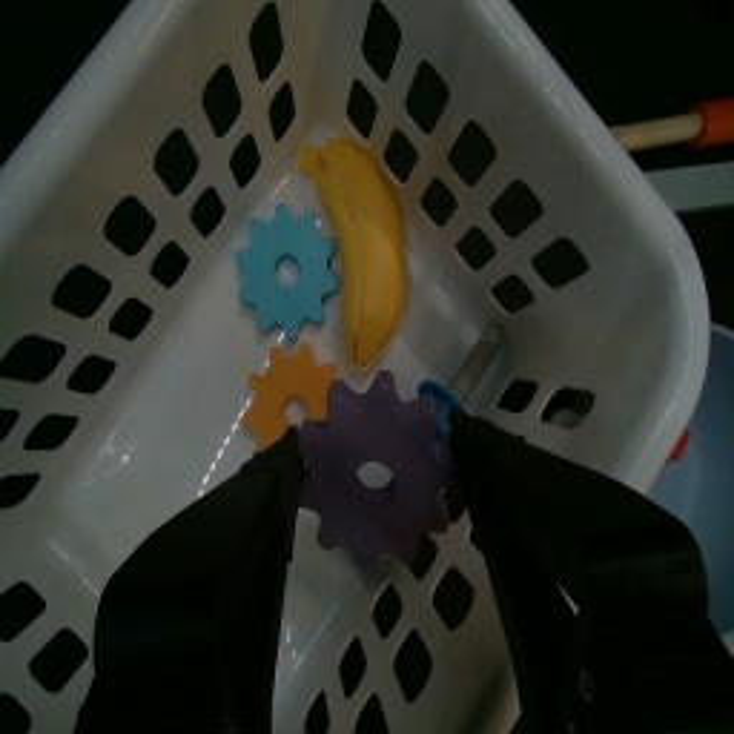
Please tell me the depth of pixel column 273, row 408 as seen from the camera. around 22.5 centimetres
